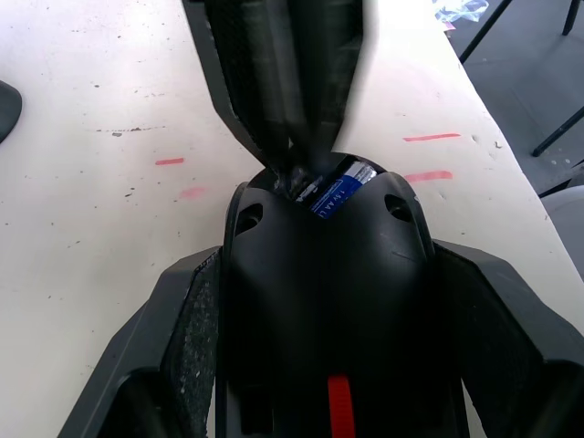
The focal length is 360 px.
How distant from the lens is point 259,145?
0.316 ft

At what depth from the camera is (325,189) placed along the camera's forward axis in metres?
0.10

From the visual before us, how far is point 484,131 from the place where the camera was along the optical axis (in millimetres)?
144

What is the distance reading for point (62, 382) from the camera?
3.93 inches

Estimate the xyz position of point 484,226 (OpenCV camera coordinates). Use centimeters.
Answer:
(6.4, 0.3, 12.1)

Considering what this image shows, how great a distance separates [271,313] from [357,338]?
1.9cm

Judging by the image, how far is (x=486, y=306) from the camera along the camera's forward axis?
0.217ft

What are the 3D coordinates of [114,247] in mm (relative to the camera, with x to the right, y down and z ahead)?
(-61, 10, 122)

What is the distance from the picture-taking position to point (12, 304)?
11.3 cm

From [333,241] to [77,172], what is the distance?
0.11 meters

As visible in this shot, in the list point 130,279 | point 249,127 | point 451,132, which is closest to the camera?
point 249,127

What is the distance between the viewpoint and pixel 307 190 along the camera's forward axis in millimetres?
105

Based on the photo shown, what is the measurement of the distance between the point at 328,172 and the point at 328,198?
15 millimetres

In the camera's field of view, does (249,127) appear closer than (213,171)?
Yes

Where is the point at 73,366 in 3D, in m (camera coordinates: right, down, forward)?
(-0.063, 0.042, 0.102)

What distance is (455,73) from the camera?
0.16 metres

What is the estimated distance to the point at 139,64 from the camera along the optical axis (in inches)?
7.02

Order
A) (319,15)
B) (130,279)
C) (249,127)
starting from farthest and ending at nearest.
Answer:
(130,279) → (249,127) → (319,15)

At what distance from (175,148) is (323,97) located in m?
0.09

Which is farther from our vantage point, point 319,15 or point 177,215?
point 177,215

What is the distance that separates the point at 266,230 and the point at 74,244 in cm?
7.8

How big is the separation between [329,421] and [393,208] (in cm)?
5.4
